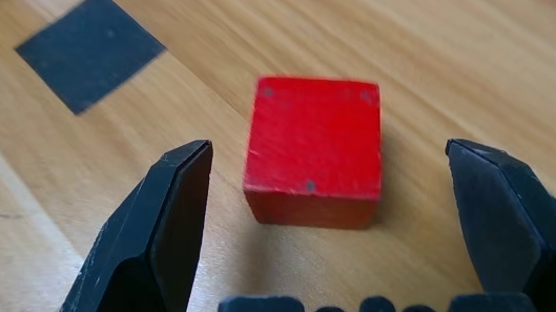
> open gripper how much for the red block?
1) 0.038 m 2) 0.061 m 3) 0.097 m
1
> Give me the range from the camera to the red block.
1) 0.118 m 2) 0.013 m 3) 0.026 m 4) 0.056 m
1
